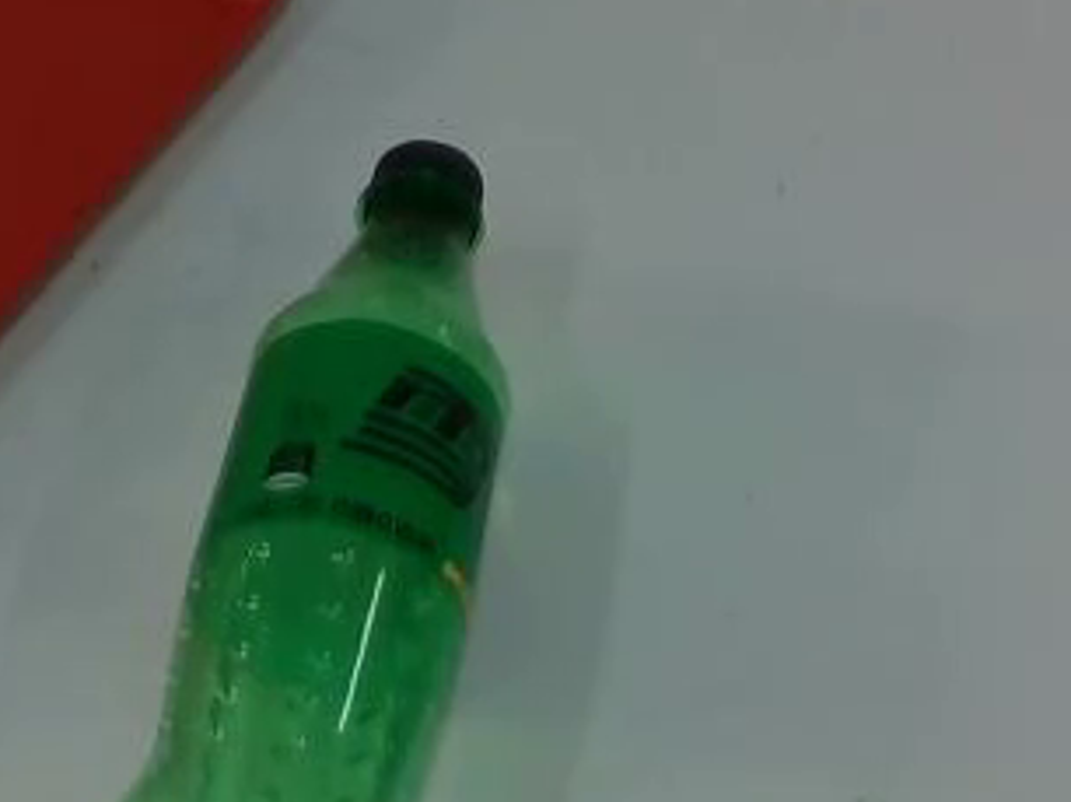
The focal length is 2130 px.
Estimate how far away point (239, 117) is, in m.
0.614
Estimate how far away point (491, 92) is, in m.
0.616
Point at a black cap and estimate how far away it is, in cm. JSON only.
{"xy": [425, 183], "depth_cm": 53.1}
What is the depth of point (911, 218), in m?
0.573
